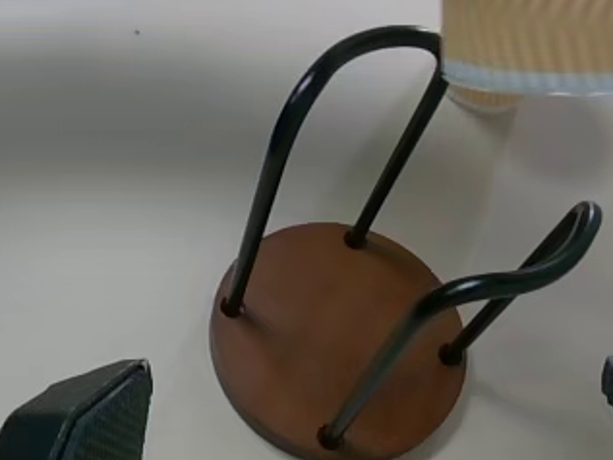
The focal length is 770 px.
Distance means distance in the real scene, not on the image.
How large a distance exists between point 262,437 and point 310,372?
0.031 metres

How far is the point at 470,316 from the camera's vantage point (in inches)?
13.12

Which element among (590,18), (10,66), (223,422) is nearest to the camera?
(590,18)

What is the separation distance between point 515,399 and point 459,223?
0.289 ft

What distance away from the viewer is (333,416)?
286 millimetres

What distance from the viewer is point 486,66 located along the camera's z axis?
0.203 metres

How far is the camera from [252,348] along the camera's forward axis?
0.294 metres

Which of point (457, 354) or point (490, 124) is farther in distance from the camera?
point (490, 124)

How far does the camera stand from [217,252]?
0.325 meters

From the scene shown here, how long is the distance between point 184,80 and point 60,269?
0.388 ft

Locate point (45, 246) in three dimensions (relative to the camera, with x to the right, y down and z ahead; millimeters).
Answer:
(-106, 7, 310)

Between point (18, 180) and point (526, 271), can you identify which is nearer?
point (526, 271)

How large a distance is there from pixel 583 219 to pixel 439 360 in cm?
11.5

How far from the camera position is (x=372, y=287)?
1.057ft

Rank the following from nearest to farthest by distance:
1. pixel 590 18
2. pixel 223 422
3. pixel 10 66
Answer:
pixel 590 18 → pixel 223 422 → pixel 10 66

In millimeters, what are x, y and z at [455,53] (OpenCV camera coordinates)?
(40, -47, 209)

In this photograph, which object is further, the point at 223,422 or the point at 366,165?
the point at 366,165

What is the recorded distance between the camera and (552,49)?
7.61 inches

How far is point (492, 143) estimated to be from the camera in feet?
1.297

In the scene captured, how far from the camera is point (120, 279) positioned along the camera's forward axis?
30.9 centimetres

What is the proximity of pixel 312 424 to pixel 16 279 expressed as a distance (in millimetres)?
129

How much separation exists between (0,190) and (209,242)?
0.294 feet

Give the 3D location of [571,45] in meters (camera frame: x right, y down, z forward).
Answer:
(0.064, -0.045, 0.191)
